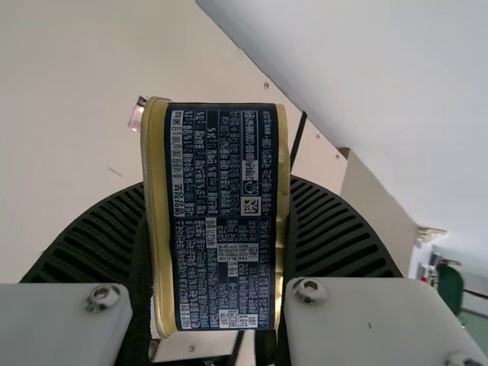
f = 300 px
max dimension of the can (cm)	8
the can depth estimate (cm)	10
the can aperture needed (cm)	5
